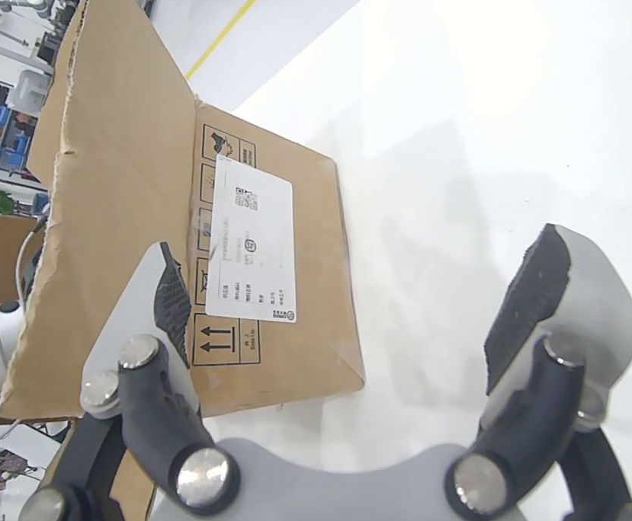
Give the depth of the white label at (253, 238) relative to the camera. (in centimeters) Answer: 29.8 centimetres
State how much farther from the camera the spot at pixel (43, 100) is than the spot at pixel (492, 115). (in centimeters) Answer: 461.6 centimetres
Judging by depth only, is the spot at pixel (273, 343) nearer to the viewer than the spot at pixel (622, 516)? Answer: no
